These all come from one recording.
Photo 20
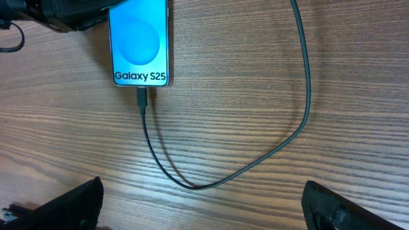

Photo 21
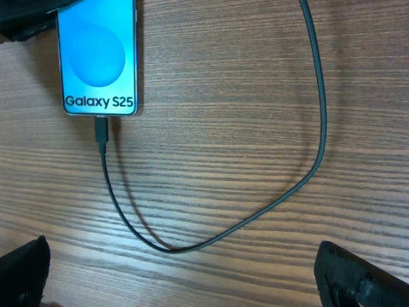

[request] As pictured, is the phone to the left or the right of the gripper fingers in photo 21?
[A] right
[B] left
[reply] B
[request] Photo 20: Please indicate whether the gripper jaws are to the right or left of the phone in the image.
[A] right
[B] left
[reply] A
